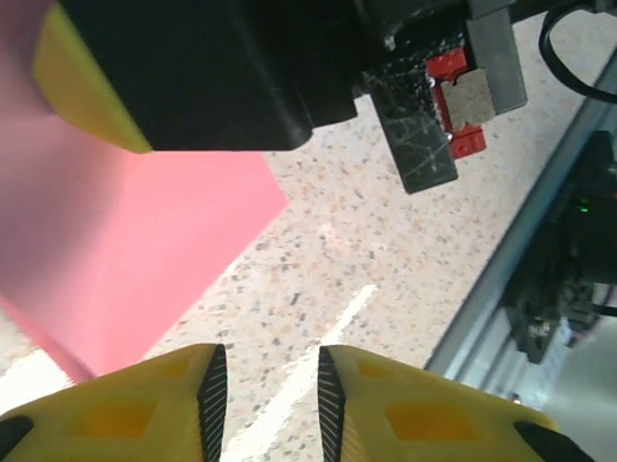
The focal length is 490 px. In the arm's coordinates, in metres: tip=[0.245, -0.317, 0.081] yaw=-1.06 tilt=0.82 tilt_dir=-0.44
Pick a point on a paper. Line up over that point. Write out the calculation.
Paper: pixel (115, 228)
Spot straight below the gripper: (122, 297)
Error right in the picture: about -0.002 m
Error up in the picture: about 0.021 m
Picture right, in the arm's axes = (cos(yaw), sin(yaw)) = (cos(-1.06), sin(-1.06)) = (0.489, -0.872)
Picture up, in the arm's axes = (-sin(yaw), cos(yaw)) = (0.872, 0.489)
Move = error right * picture right + error up * picture up = -0.002 * (0.489, -0.872) + 0.021 * (0.872, 0.489) = (0.017, 0.012) m
New position = tip + move = (0.245, -0.317) + (0.017, 0.012) = (0.262, -0.305) m
Length of the move = sqrt(0.017^2 + 0.012^2) = 0.021 m
Lined up before moving (within 0.02 m)? 0.021 >= 0.02, so no
